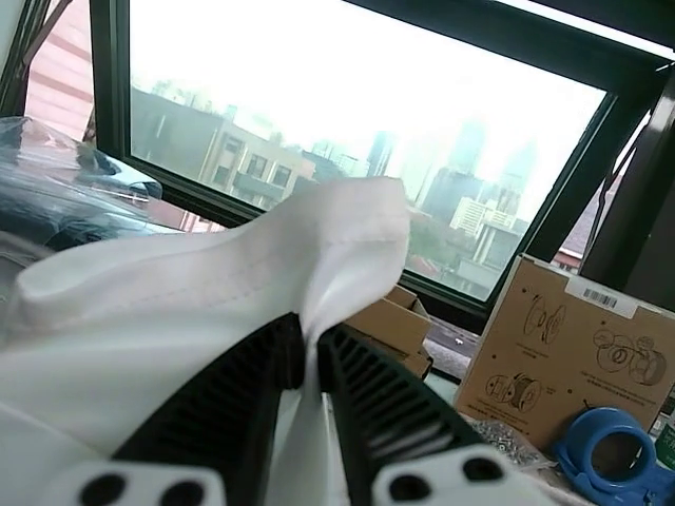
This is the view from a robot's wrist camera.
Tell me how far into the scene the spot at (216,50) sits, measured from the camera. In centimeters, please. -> About 86.9 cm from the camera.
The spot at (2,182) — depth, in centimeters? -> 53.1 cm, roughly.
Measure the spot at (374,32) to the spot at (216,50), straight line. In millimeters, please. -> 293 mm
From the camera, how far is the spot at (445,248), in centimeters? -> Roughly 87.5 cm.
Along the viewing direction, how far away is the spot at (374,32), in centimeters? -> Estimated at 79.6 cm.
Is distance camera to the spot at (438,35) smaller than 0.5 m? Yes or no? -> no
